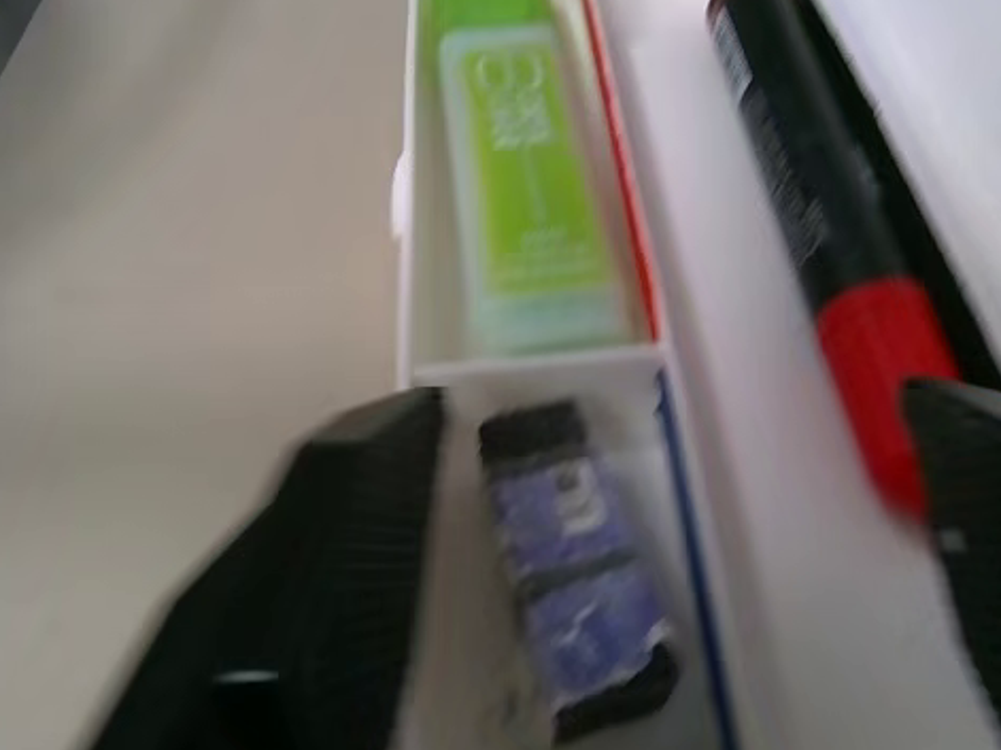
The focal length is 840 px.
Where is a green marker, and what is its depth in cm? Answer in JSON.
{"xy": [545, 290], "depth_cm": 14.0}
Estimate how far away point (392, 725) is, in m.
0.08
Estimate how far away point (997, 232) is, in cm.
14.2
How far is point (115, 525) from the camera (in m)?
0.13
